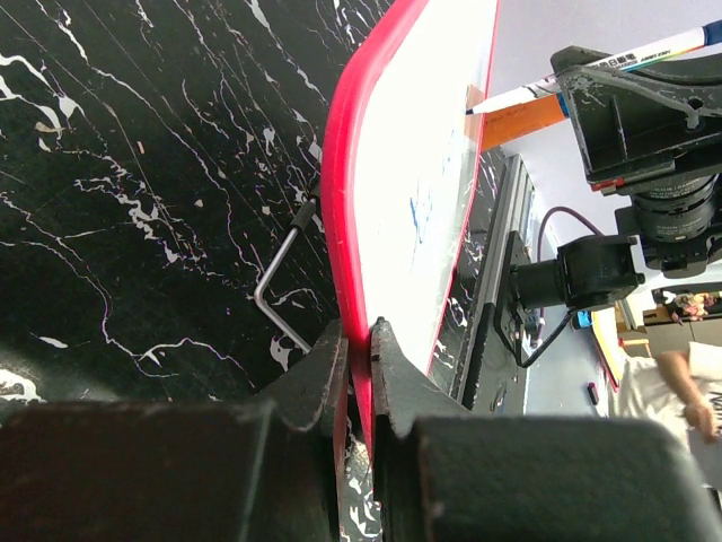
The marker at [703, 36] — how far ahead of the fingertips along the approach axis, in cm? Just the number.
16.2
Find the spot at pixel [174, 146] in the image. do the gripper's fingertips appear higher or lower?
lower
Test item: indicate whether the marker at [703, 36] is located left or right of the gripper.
right
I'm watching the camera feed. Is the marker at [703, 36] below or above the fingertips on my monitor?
above
